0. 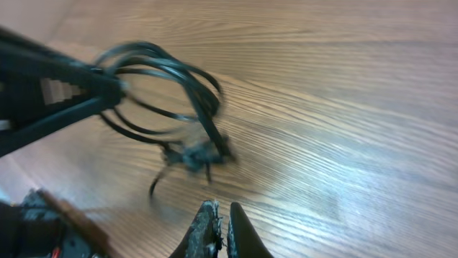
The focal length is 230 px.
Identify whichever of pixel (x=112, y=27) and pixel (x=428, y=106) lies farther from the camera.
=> pixel (x=112, y=27)
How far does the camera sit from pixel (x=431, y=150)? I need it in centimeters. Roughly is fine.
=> about 28 centimeters
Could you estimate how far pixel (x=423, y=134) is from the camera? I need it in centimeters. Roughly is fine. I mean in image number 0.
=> about 29 centimeters
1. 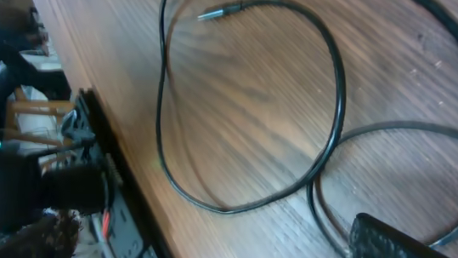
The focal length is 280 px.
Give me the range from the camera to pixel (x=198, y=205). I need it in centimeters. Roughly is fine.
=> about 26 centimeters
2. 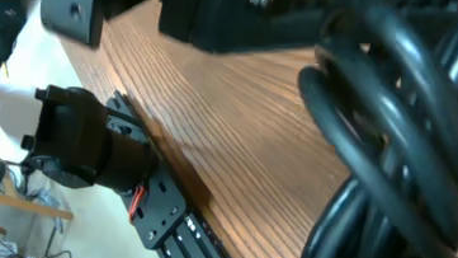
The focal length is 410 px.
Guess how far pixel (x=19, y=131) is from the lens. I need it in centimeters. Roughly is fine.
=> about 35 centimeters
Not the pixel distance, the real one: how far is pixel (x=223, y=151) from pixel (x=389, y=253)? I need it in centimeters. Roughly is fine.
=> about 37 centimeters
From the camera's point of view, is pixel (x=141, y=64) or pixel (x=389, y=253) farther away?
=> pixel (x=141, y=64)
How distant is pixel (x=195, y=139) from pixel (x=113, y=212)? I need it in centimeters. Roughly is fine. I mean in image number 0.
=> about 20 centimeters
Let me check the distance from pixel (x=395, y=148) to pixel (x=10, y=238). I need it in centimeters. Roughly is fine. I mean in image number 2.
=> about 255 centimeters
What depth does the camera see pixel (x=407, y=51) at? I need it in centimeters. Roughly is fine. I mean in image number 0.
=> about 33 centimeters
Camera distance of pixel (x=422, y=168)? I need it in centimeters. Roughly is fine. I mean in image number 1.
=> about 15 centimeters
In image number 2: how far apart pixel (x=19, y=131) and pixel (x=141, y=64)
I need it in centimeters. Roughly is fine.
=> about 29 centimeters
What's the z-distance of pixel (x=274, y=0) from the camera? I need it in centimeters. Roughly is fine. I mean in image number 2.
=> about 10 centimeters
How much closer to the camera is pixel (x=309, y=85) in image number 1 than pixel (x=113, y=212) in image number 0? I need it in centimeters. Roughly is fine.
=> 24 centimeters
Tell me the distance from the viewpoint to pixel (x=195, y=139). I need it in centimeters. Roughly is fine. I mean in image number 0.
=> about 41 centimeters
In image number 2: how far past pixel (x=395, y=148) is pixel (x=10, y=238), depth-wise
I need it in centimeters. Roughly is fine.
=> about 214 centimeters
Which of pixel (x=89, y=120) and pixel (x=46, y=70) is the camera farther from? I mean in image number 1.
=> pixel (x=46, y=70)
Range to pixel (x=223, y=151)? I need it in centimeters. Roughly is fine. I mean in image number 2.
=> about 45 centimeters
